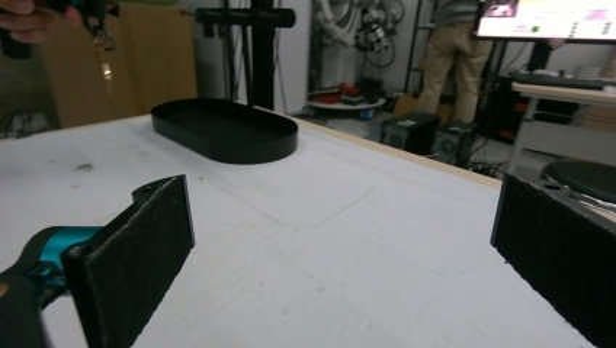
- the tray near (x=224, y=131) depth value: 1.8 feet.
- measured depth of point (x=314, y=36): 9.9 feet.
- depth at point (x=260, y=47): 4.5 feet.
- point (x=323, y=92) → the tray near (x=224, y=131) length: 9.2 feet.
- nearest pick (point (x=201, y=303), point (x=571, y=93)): Point (x=201, y=303).
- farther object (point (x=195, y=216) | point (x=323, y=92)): Point (x=323, y=92).
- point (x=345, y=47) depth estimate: 10.1 feet.
